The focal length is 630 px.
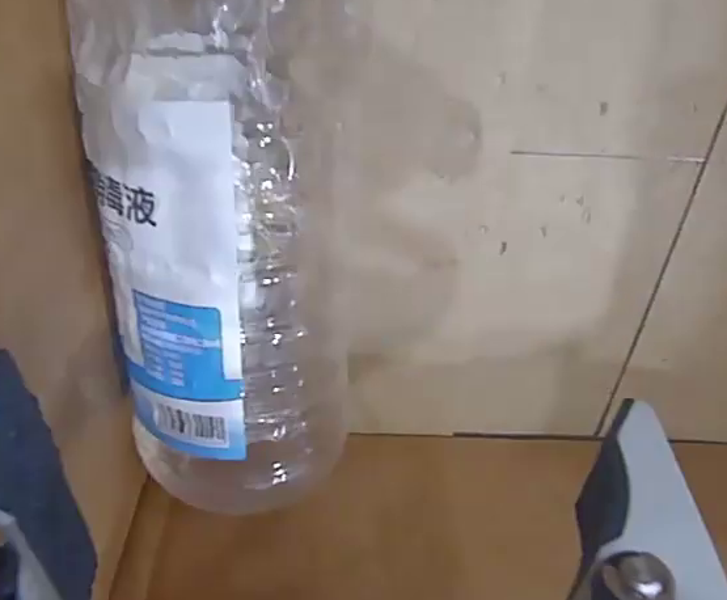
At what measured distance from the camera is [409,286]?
0.28 m

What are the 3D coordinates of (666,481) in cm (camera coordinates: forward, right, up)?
(10.4, 5.0, -3.0)

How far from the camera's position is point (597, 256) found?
11.31 inches

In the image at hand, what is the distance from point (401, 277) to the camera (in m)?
0.28

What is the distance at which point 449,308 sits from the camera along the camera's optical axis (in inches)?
11.41

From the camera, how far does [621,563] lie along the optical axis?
0.282 feet

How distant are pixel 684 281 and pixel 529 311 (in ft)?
0.23

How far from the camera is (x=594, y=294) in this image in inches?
11.65

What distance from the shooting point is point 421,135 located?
0.825ft

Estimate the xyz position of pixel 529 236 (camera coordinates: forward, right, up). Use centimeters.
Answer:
(27.8, 7.1, 2.7)

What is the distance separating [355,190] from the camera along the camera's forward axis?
257 millimetres

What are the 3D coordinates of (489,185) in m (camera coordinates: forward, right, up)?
(0.265, 0.051, 0.046)

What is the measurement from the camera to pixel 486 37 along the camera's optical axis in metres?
0.24
